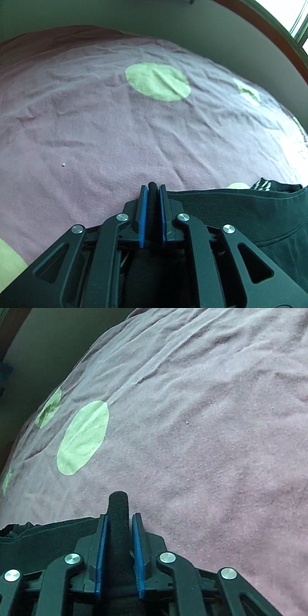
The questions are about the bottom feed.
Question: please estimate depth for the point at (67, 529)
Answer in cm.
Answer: 16.6 cm from the camera.

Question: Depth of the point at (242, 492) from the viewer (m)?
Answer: Around 0.101 m.

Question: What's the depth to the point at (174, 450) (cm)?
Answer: About 14.4 cm from the camera.

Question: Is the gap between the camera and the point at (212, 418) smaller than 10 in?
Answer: yes

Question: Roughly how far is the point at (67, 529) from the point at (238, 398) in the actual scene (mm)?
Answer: Estimated: 181 mm.

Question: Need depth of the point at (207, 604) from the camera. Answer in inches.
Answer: Close to 2.4 in.

